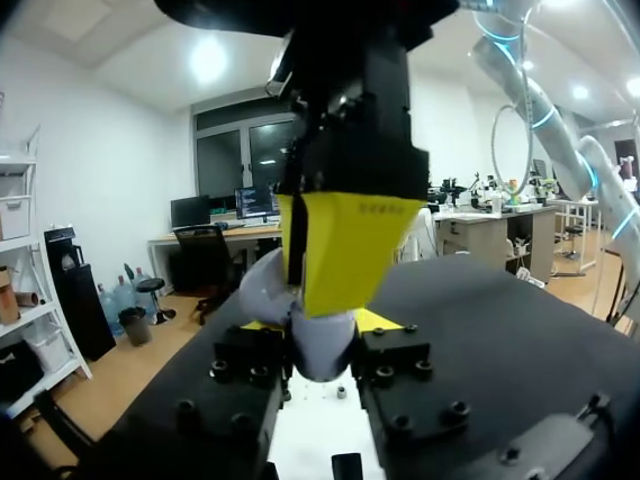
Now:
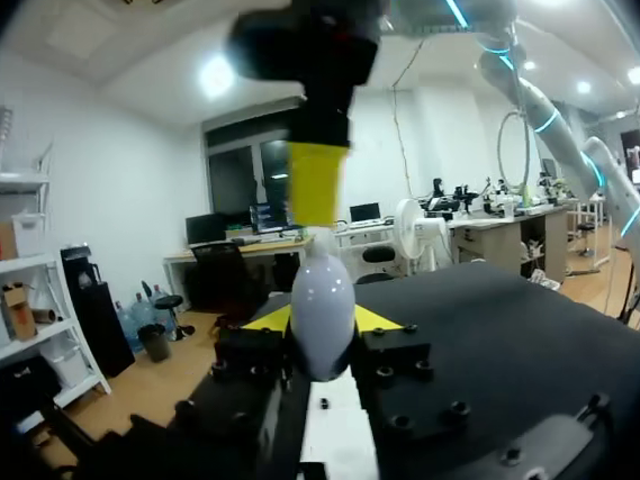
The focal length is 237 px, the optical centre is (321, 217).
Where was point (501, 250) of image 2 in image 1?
[486, 245]
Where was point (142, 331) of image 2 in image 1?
[123, 314]
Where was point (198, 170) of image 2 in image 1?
[185, 153]
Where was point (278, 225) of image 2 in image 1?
[262, 210]
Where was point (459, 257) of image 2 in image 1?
[443, 250]
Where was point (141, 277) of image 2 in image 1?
[123, 259]
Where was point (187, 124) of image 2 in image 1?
[176, 107]
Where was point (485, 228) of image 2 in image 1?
[471, 222]
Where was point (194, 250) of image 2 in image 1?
[177, 232]
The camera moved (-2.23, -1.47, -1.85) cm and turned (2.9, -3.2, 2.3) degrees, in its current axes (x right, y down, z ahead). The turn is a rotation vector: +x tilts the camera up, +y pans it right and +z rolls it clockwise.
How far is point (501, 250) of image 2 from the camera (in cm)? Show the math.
Same point in image 1: (486, 245)
Lens distortion: too large to triangulate
Depth: about 121.4 cm
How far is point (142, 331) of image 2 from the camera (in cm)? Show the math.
Same point in image 1: (123, 314)
Lens distortion: too large to triangulate
Depth: about 130.8 cm
